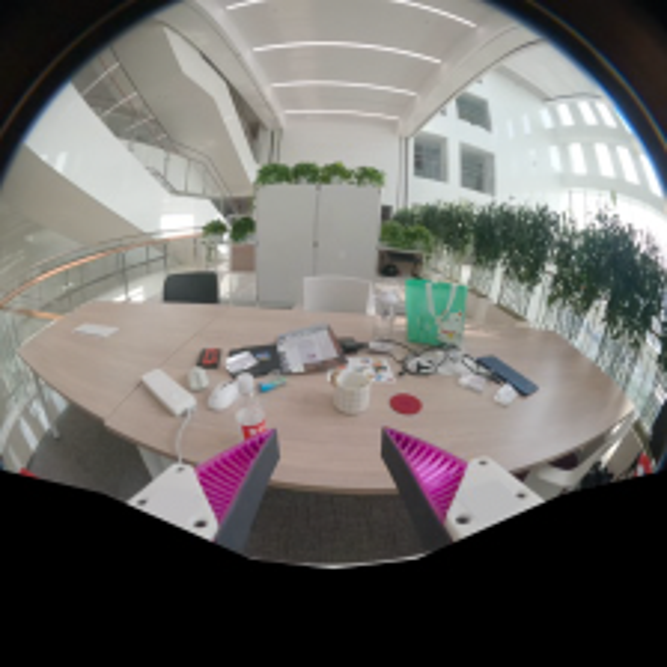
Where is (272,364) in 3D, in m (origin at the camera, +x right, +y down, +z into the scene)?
(-0.198, 0.103, 0.802)

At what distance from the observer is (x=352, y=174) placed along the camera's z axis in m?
2.83

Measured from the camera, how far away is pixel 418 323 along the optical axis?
39.55 inches

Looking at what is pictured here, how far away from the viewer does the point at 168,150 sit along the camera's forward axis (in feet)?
10.66

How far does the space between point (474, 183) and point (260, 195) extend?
6.23 m

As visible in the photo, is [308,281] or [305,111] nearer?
[308,281]

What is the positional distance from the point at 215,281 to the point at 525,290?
342.6cm

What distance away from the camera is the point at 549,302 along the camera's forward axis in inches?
95.49

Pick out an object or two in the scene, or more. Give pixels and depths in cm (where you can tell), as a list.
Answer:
- white cabinet [314,233]: 301.4 cm
- white cup [355,379]: 66.5 cm
- clear glass [382,302]
- red coaster [409,400]: 68.2 cm
- green translucent pitcher [436,308]: 95.8 cm
- oval wooden table [180,352]: 82.8 cm

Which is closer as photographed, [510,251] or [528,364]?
[528,364]

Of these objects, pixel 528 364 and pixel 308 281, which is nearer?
pixel 528 364

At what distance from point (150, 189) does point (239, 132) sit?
335.6cm

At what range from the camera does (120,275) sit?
289.8 centimetres

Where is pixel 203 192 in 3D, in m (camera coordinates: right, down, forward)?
(-2.973, -3.173, 4.707)

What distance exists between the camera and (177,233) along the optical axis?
147.10 inches

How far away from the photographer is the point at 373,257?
3.16m

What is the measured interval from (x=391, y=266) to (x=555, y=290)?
7.654 feet

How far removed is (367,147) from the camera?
20.268 feet
